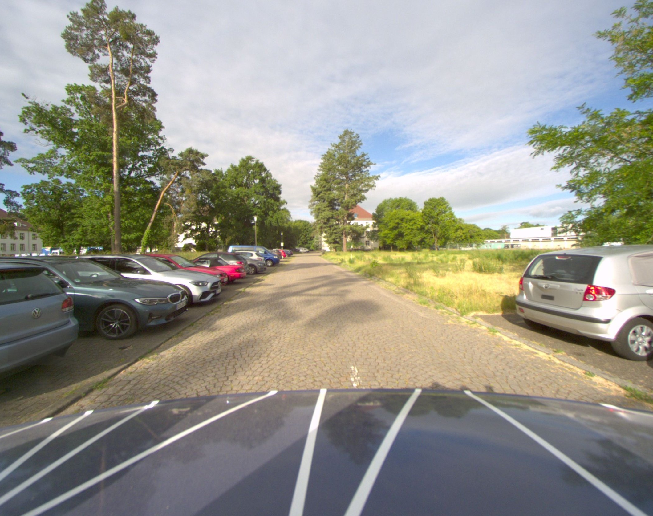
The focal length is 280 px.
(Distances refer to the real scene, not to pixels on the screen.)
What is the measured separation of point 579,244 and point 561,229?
5.70 ft

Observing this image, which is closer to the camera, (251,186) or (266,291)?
(266,291)

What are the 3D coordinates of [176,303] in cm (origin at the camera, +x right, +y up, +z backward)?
(-312, -95, -579)

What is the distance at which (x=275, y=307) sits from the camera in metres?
8.18

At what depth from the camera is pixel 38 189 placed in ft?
192

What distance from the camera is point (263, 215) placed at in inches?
2888

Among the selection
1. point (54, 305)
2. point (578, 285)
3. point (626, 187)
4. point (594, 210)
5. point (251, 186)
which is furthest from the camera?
point (251, 186)

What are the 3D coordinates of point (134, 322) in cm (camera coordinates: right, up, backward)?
(-337, -113, -491)

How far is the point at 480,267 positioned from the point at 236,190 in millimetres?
68560

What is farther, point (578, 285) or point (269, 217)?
point (269, 217)

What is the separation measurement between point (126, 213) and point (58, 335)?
163 ft

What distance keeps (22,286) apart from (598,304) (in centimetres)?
730

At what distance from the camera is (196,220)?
5595 cm

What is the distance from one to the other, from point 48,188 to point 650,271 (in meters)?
82.4

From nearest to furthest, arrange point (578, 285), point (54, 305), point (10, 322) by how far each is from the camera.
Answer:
point (10, 322), point (54, 305), point (578, 285)

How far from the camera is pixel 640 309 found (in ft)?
11.9

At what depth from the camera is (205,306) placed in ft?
25.7

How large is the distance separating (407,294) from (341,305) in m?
2.81

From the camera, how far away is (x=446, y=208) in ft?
181

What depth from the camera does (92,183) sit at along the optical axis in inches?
1615

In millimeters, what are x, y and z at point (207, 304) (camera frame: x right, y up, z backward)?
(-3341, -1289, -7848)

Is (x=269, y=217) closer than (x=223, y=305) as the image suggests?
No

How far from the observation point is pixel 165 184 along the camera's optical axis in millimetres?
46321
